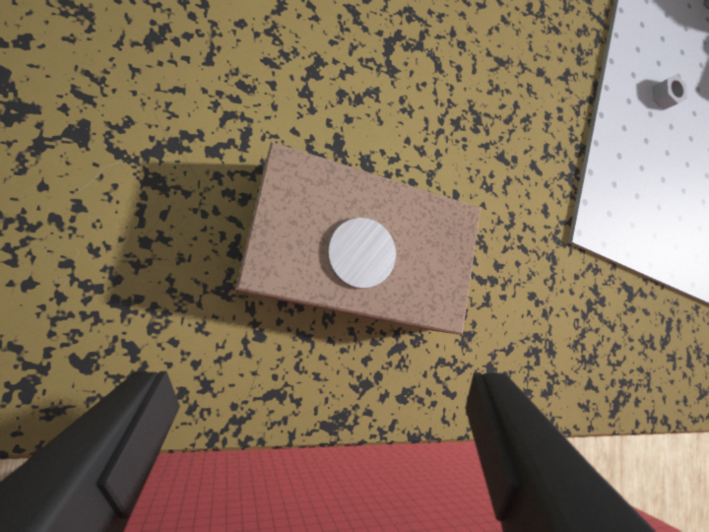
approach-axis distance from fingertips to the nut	7 inches
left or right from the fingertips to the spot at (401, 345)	Right
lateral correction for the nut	8 inches right
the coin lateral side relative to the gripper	Right
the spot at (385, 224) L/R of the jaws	Right
